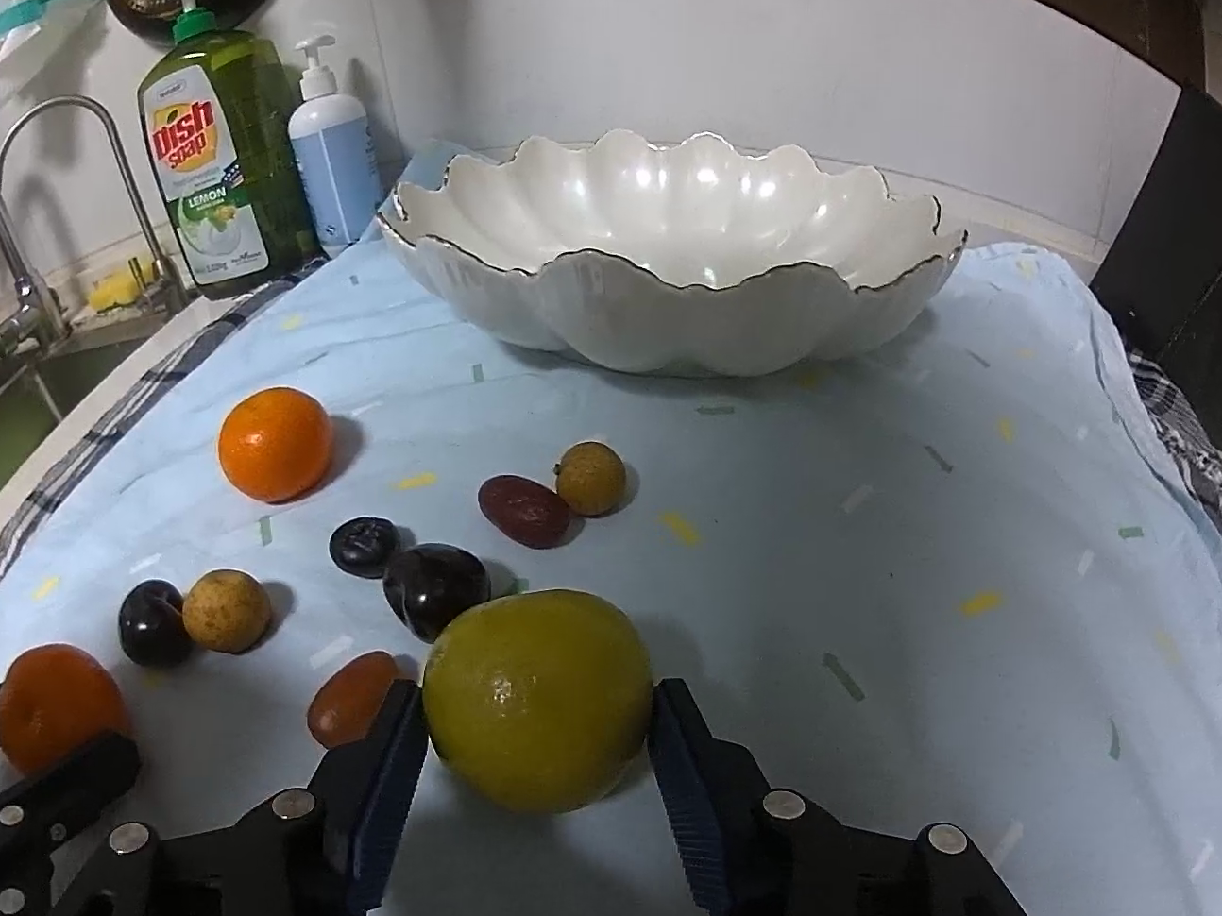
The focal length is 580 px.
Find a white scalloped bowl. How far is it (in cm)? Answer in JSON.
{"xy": [662, 301], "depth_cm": 16.4}
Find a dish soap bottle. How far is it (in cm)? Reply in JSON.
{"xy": [216, 100], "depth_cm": 27.4}
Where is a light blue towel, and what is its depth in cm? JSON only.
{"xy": [935, 573], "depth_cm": 14.7}
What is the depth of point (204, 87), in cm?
26.3
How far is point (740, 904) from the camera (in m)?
0.062
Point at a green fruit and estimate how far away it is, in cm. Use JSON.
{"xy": [536, 685], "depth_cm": 10.0}
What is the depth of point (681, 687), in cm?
10.9
